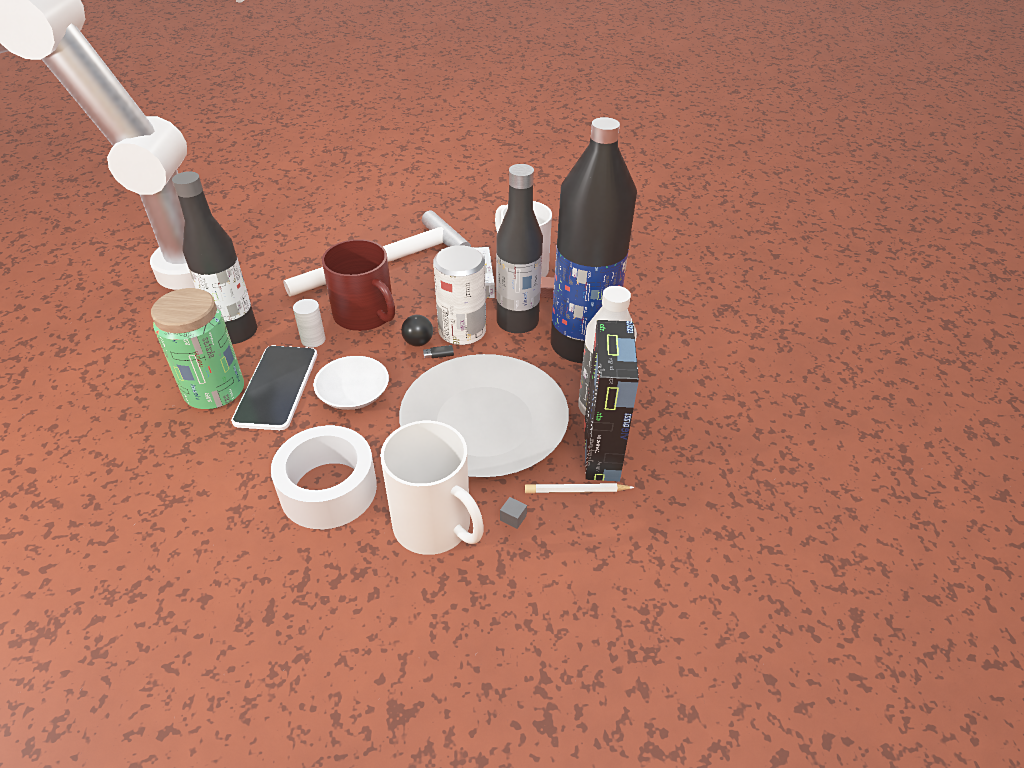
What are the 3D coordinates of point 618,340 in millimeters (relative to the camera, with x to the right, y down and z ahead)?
(111, -45, 761)

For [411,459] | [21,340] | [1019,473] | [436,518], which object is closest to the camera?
[436,518]

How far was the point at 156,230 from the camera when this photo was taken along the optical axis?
1.03 meters

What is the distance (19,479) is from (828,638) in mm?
876

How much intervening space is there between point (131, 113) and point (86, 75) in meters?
0.06

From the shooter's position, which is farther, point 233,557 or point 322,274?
point 322,274

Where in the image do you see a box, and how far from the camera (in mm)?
(610,399), 742 mm

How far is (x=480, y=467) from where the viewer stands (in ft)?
2.71

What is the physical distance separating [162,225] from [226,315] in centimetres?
18.3

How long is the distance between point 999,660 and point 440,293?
2.344 ft

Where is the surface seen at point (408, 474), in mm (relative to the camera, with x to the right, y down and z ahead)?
(-111, 97, 783)

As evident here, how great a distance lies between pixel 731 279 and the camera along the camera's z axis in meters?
1.12

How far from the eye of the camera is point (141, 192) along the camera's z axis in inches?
38.24

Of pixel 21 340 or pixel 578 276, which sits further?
pixel 21 340

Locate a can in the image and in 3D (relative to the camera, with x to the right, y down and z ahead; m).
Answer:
(460, 294), at (-0.066, -0.114, 0.933)

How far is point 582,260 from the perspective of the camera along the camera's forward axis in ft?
2.84

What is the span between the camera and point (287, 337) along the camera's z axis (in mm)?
1005

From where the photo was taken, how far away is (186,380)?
2.840ft

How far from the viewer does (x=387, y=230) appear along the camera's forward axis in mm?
1201
